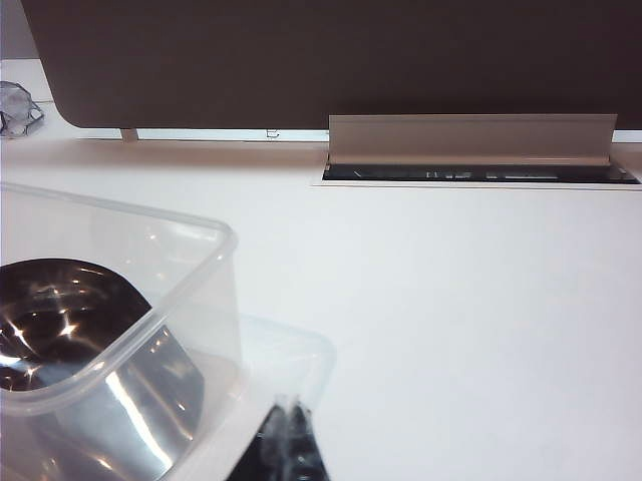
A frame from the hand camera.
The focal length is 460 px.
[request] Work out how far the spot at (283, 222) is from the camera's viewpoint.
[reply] 46.9 cm
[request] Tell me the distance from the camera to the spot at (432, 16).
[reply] 53.2 cm
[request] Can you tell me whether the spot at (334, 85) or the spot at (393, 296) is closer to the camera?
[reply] the spot at (393, 296)
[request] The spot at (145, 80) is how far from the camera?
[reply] 62.5 cm
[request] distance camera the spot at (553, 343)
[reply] 31.4 cm
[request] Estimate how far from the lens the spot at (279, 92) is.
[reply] 61.0 cm
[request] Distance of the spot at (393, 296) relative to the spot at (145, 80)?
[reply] 47.7 cm
